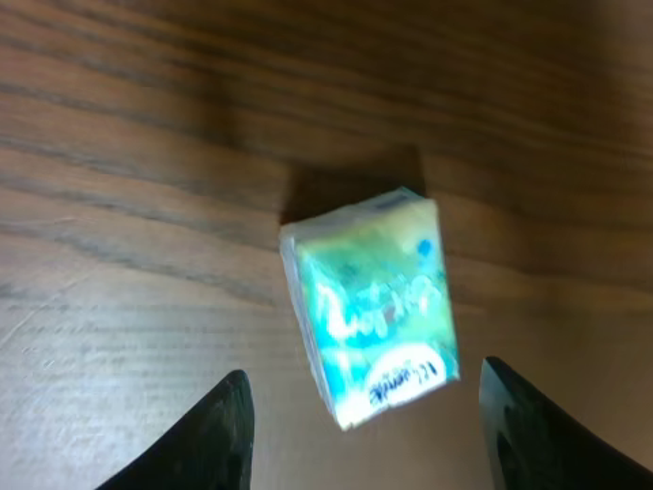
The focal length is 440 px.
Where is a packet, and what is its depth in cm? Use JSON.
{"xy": [363, 252], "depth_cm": 14.2}
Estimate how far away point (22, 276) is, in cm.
13.5
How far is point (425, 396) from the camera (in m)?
0.203
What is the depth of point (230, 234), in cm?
15.4
